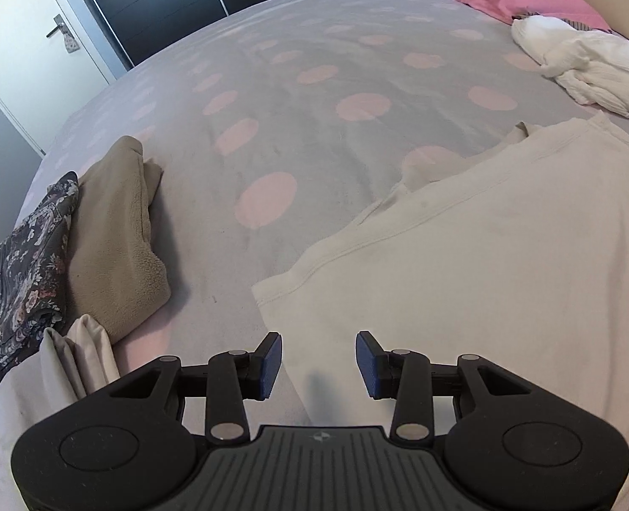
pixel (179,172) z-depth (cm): 40.5
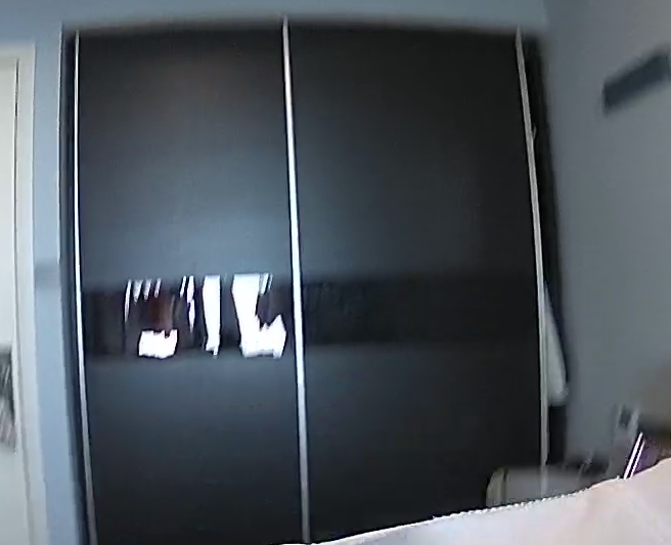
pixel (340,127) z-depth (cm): 268.9
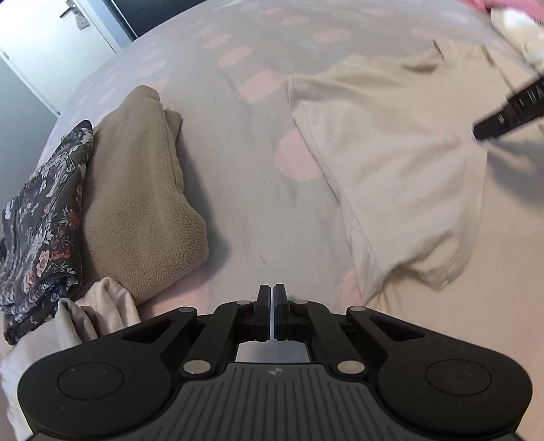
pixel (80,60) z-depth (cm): 143.4
